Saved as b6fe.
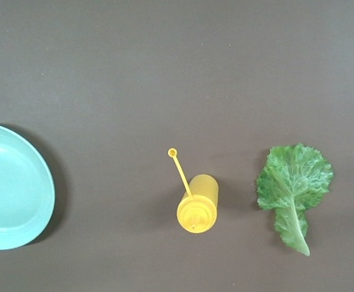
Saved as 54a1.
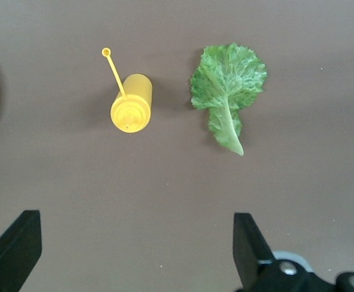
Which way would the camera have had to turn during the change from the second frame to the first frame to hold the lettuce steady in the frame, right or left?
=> right
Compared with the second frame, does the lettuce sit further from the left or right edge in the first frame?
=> left
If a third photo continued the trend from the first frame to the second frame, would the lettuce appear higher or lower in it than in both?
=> higher
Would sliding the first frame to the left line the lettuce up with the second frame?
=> yes
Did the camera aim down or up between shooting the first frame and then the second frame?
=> down
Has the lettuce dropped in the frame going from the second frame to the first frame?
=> yes
